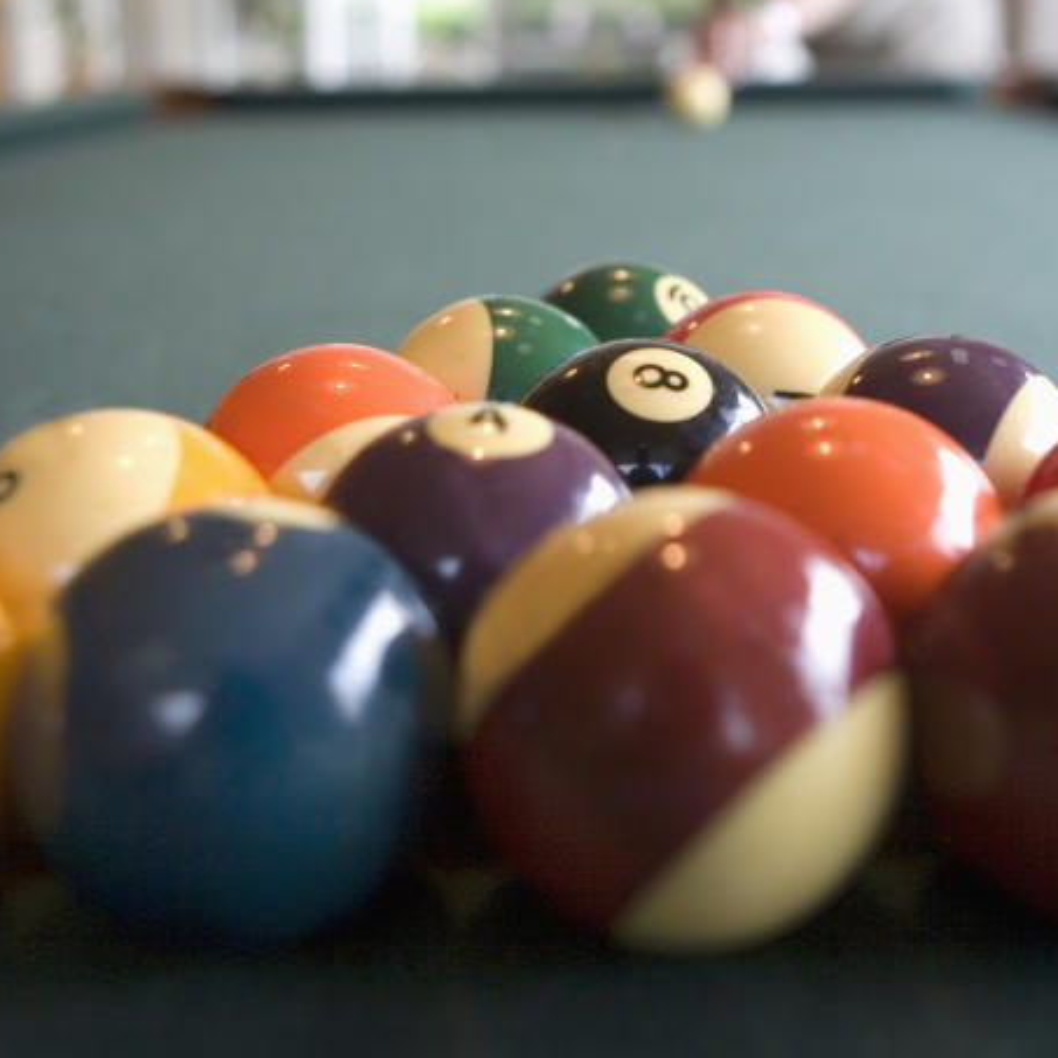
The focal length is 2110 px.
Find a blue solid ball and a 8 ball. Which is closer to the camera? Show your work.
Blue solid ball: at (232, 725), depth ≈ 29.8 cm
8 ball: at (648, 405), depth ≈ 43.3 cm
Compare the depths: 29.8 < 43.3
Answer: blue solid ball
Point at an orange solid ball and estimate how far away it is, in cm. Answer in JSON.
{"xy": [862, 489], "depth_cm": 36.4}
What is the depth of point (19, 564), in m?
0.363
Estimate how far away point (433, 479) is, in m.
0.363
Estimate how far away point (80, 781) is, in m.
0.298
